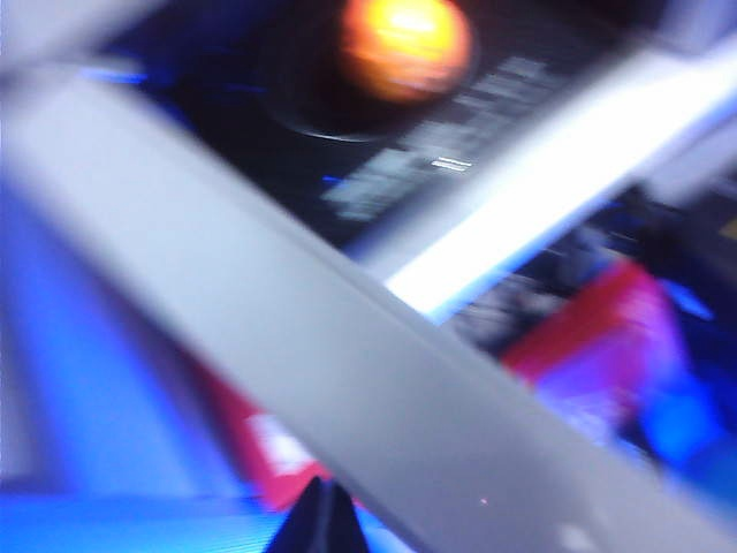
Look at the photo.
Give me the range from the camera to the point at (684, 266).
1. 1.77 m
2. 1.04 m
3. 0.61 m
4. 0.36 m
3.

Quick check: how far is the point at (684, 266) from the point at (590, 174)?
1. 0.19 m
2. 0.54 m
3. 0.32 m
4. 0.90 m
3.

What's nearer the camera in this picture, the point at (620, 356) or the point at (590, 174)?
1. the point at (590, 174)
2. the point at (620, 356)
1.

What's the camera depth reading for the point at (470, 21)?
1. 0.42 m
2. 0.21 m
1.

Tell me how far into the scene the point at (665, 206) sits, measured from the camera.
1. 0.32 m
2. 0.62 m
2.

